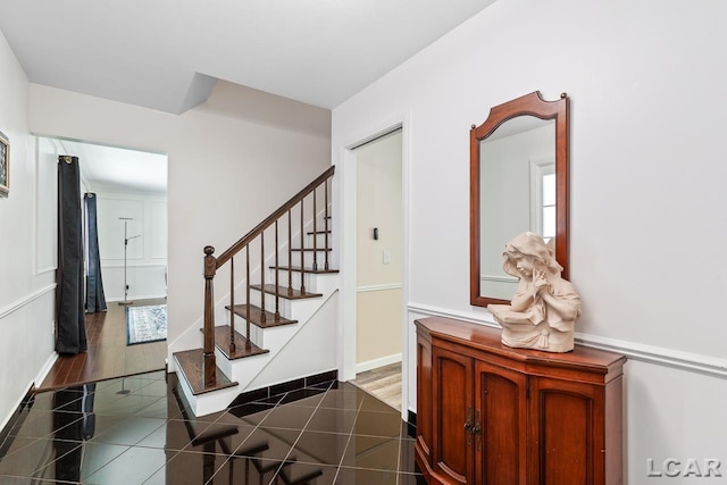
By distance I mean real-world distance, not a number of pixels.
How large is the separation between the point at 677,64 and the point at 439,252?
1.29 meters

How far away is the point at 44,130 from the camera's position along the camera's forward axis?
2801 millimetres

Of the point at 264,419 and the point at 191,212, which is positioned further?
the point at 191,212

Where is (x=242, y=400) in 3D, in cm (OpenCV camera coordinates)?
(-91, 118, 261)

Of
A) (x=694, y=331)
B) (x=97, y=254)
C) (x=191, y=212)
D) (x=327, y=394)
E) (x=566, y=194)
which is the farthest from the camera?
(x=97, y=254)

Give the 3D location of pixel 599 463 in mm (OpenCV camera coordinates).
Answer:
(795, 747, 1173)

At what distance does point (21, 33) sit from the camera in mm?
2104

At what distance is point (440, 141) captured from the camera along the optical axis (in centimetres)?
210

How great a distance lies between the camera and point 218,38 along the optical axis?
2121mm

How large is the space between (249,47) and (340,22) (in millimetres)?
650

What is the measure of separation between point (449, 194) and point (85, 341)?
422cm

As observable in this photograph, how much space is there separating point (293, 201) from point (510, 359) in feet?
7.44

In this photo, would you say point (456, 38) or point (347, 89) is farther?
point (347, 89)

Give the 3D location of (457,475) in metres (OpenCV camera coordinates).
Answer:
(0.43, 1.06, 1.59)

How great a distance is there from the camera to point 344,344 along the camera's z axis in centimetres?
306

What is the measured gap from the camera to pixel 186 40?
2146mm

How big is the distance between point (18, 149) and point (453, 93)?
9.91 feet

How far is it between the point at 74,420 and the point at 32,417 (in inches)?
13.3

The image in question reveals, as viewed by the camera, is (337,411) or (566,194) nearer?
(566,194)

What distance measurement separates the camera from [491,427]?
1.42 meters

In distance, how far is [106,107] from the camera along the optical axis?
3.00 m

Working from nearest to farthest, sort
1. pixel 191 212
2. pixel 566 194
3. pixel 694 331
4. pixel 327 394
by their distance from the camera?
pixel 694 331, pixel 566 194, pixel 327 394, pixel 191 212

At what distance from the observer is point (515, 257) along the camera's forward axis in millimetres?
1412
